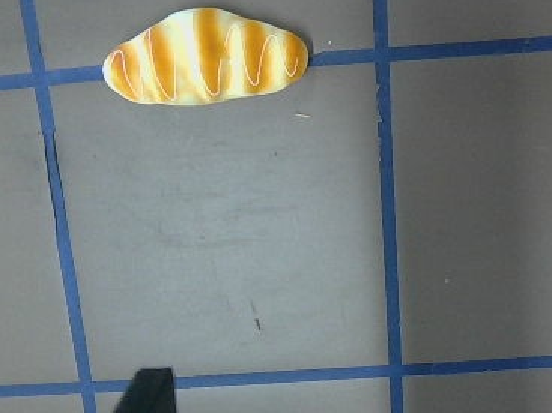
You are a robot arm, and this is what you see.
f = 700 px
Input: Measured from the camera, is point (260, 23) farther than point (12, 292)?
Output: no
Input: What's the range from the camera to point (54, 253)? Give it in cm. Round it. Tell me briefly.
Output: Looks like 54 cm.
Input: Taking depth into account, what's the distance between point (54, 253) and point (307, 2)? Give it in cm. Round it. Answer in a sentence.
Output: It comes to 26 cm.
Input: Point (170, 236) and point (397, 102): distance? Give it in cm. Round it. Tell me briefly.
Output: Roughly 19 cm in a straight line.
